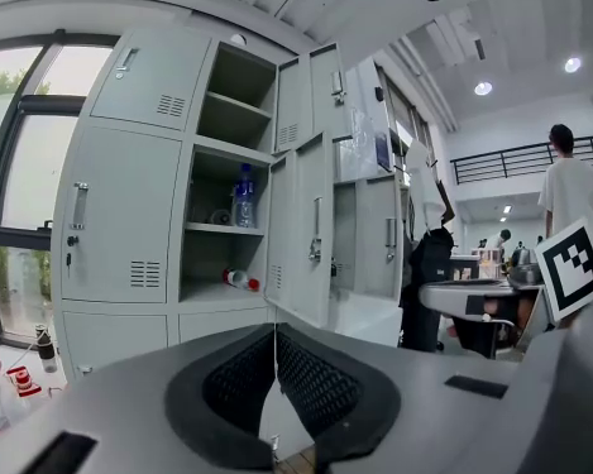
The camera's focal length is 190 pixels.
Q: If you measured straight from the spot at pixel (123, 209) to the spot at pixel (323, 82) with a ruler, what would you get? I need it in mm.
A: 694 mm
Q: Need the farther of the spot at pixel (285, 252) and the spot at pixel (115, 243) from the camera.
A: the spot at pixel (285, 252)
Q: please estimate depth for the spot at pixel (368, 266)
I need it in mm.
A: 659 mm
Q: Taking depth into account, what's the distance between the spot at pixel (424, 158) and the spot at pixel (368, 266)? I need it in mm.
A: 1157 mm
